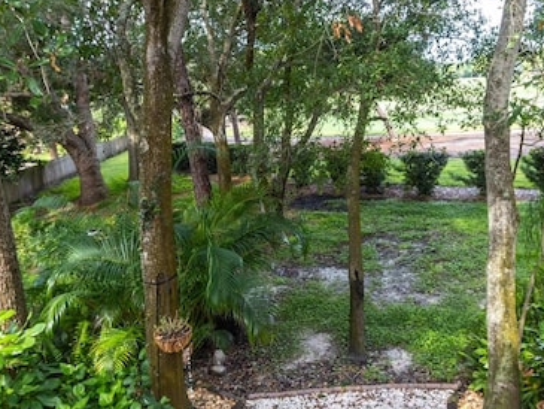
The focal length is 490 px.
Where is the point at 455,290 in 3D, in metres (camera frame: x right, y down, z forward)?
(2.22, 1.04, 5.70)

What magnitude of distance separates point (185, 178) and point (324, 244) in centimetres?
568

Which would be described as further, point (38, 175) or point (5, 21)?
point (38, 175)

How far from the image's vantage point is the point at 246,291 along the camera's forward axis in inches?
154

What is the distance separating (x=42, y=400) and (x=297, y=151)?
3414 millimetres

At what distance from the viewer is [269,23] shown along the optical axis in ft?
18.3

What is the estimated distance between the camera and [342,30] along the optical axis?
3903mm

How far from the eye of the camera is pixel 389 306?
5394mm

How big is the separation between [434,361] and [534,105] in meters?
2.56

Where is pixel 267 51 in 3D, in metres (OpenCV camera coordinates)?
(-0.04, -1.74, 5.52)

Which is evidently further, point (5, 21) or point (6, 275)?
point (6, 275)

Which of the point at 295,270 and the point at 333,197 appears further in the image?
the point at 333,197

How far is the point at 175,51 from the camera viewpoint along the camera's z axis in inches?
114

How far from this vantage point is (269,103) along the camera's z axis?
555 centimetres

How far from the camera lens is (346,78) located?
399 centimetres

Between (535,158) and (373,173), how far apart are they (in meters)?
3.35

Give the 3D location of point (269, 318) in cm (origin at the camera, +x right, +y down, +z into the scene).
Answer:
(-1, 89, 393)

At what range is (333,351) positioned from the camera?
4520 mm

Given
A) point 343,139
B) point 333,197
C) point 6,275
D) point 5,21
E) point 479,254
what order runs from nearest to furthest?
point 5,21 → point 6,275 → point 343,139 → point 479,254 → point 333,197

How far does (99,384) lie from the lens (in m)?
3.20

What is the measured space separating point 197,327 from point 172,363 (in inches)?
41.7

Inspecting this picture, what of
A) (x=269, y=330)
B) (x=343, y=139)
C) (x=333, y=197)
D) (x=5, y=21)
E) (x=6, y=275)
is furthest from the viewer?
(x=333, y=197)

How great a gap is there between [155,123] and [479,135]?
630 inches
